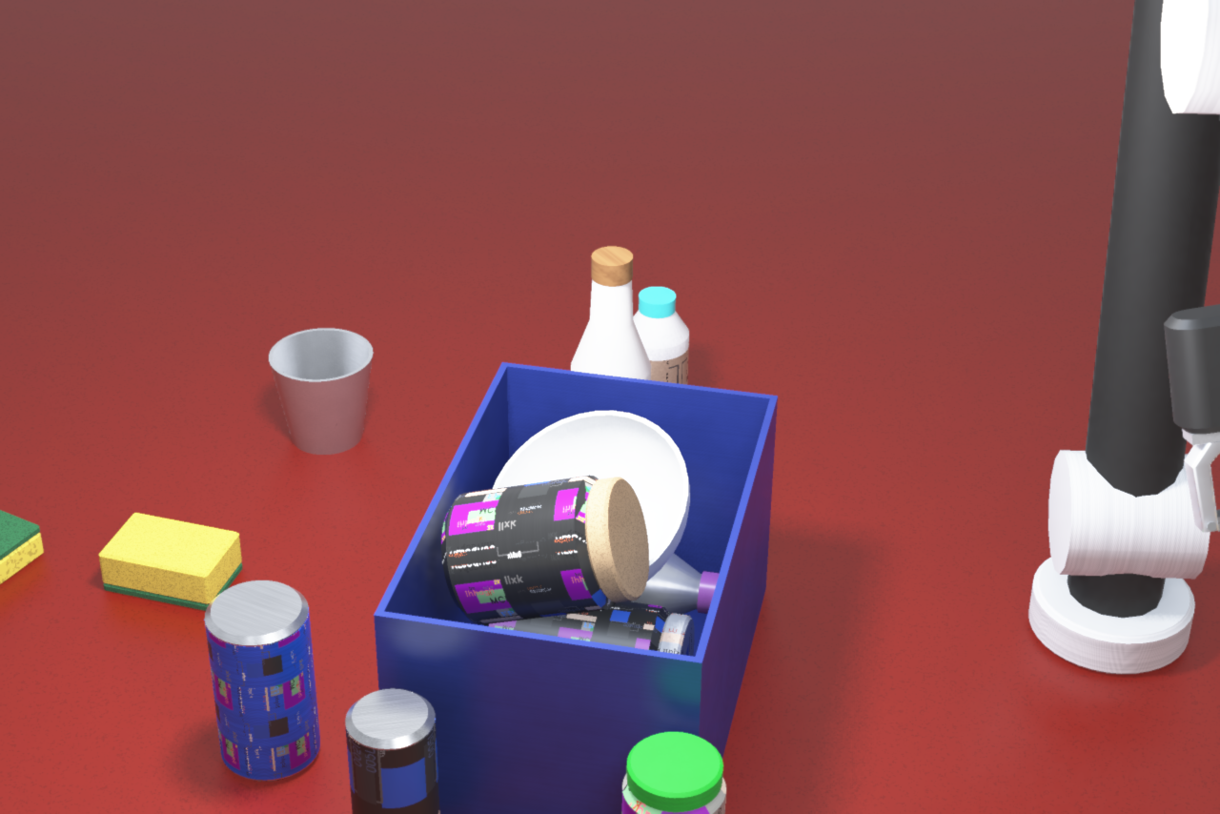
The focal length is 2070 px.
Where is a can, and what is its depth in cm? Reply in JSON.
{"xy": [263, 680], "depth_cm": 131.7}
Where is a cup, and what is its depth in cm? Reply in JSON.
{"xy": [323, 402], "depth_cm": 165.7}
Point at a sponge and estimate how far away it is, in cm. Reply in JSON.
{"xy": [171, 561], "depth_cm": 151.3}
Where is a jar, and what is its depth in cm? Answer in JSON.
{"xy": [545, 549], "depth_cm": 127.5}
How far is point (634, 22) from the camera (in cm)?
248.1
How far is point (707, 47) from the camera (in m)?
2.419
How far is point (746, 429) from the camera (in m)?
1.472
